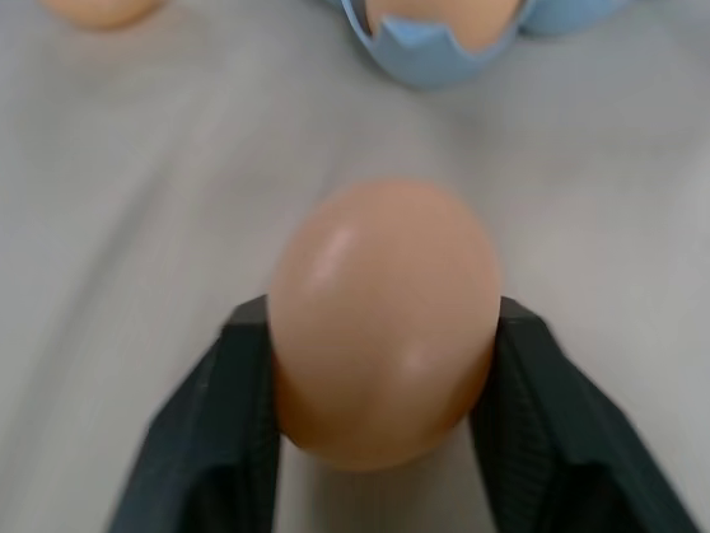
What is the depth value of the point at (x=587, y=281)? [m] 0.109m
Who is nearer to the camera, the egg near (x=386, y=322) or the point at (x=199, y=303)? the egg near (x=386, y=322)
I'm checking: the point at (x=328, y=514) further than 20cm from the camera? no
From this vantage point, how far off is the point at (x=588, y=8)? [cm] 13.3cm
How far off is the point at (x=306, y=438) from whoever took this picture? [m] 0.074m
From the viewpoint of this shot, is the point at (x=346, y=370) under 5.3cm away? no
